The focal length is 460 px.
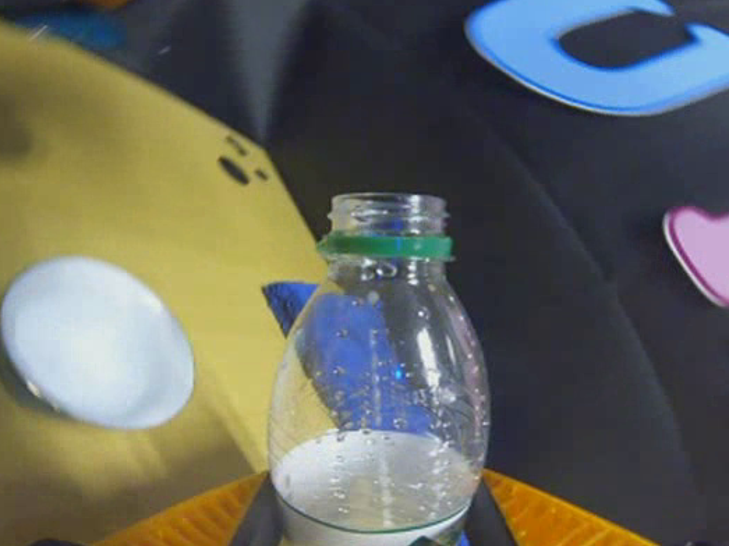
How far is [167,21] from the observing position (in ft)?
2.154

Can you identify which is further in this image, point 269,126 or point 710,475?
point 269,126

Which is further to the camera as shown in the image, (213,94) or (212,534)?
(213,94)

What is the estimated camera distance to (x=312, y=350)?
11.3cm

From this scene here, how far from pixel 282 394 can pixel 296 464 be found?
0.021 metres

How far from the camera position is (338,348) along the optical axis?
110 mm

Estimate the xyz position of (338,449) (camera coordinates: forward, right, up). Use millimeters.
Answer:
(105, -6, -49)

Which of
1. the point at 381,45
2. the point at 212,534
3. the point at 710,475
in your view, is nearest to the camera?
the point at 212,534

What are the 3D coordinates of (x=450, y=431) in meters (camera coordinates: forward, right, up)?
(0.107, 0.022, -0.044)

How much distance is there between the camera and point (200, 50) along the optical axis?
66.6 cm

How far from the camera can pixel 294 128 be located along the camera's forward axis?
66.5cm

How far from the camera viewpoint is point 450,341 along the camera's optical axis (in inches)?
4.46

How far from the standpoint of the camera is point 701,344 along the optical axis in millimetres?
420

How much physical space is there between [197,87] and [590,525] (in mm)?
801

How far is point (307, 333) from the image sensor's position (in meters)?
0.116

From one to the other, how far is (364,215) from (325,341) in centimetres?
3.7

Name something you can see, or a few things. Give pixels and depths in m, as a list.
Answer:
- bottle (379, 418): 0.105 m

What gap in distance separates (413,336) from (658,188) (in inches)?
20.85
